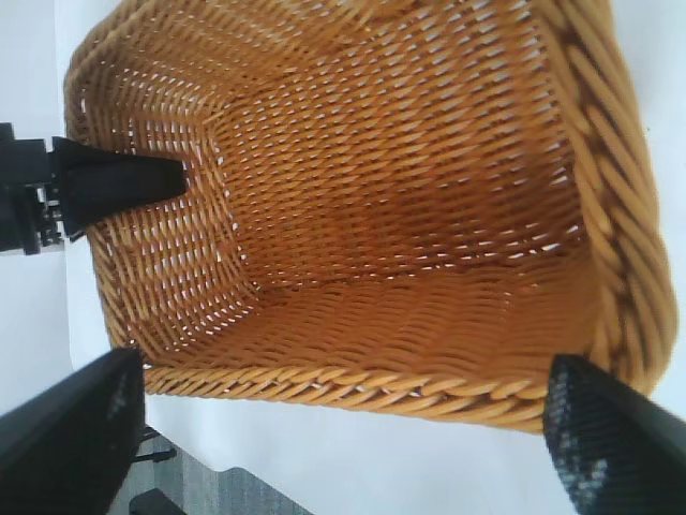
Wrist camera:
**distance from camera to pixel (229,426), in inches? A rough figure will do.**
20 in

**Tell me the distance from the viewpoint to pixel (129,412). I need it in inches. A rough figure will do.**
4 in

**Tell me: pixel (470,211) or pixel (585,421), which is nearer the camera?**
pixel (585,421)

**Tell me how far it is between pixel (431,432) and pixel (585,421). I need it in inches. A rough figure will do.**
10 in

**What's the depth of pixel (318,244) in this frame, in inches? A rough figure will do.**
14 in

